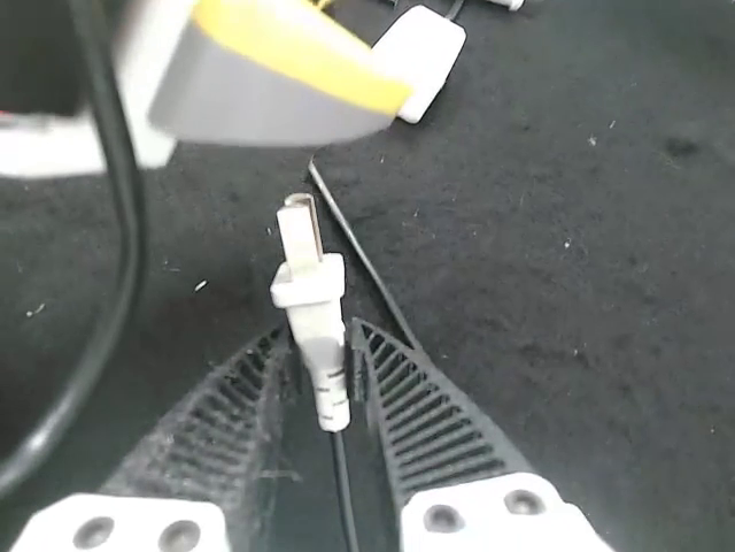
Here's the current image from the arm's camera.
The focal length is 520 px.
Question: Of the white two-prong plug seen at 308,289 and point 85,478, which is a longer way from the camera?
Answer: Point 85,478 is the more distant one.

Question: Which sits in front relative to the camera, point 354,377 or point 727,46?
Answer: Point 354,377 is nearer the lens.

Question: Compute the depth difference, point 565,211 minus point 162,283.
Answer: Approximately 5.5 cm.

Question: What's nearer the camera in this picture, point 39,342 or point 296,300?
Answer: Point 296,300, by the look of it.

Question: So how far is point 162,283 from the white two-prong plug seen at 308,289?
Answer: My estimate is 7.6 cm.

